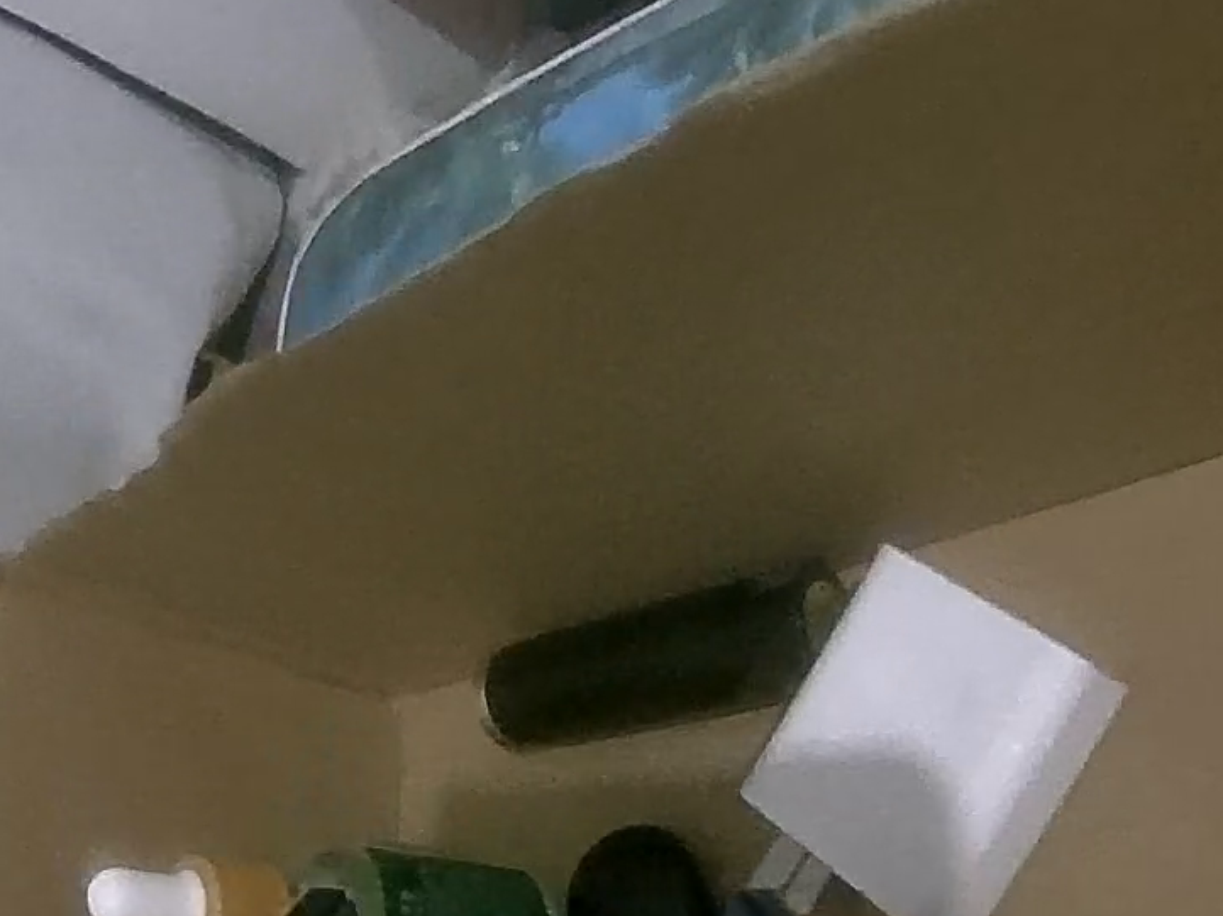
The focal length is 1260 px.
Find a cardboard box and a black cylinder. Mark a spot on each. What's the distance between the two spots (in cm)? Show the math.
Cardboard box: at (893, 175), depth ~ 12.1 cm
Black cylinder: at (647, 666), depth ~ 22.2 cm
Difference across the image ~ 5.7 cm
Depth difference = 22.2 - 12.1 = 10.1 cm
Distance = sqrt(difference across the image**2 + depth difference**2) = sqrt(5.7**2 + 10.1**2) = 11.6 cm
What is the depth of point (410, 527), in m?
0.205
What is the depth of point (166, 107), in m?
1.133
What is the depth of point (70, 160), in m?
1.055
